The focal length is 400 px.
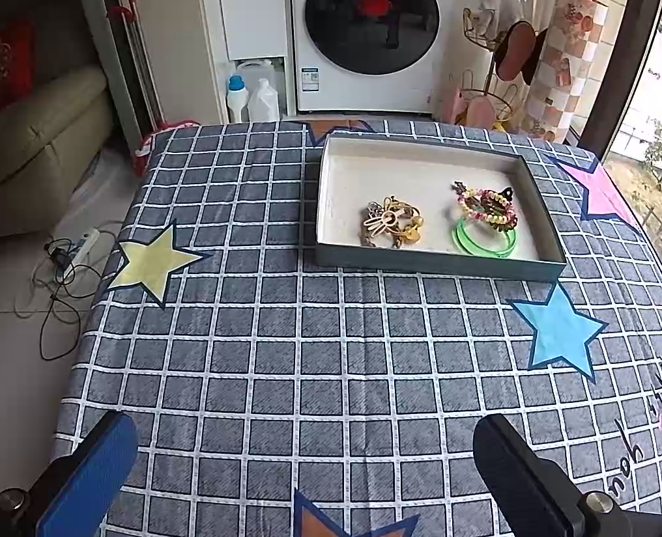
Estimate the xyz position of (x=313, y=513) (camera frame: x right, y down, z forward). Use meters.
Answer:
(-0.011, 0.196, 0.279)

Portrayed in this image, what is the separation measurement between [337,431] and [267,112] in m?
1.34

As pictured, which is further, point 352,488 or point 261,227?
point 261,227

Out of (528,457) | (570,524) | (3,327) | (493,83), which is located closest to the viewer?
(570,524)

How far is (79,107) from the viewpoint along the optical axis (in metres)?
1.01

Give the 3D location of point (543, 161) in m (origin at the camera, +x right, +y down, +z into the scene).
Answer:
(0.354, -0.183, 0.586)

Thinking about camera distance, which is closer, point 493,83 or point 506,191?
point 506,191

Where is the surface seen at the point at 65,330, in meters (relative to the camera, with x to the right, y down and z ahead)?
(-0.775, 0.172, 0.981)

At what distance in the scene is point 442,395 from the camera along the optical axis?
0.35 meters

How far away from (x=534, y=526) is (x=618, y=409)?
382 mm

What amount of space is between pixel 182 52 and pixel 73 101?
0.37 metres

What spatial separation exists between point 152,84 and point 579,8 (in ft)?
4.27

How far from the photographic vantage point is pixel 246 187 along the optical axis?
51.9 cm

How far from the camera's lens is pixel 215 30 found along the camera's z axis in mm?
1183

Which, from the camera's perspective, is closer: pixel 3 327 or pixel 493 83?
pixel 3 327

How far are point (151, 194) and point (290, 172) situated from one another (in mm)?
196

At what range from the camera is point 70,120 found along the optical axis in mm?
976

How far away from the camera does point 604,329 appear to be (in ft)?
1.28

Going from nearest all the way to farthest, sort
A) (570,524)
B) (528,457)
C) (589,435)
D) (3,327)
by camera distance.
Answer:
(570,524)
(528,457)
(589,435)
(3,327)

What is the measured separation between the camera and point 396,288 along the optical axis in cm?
42.0

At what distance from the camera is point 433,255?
1.345 ft

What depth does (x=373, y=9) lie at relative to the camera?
123.9 centimetres

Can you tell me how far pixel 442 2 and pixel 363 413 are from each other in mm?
1480
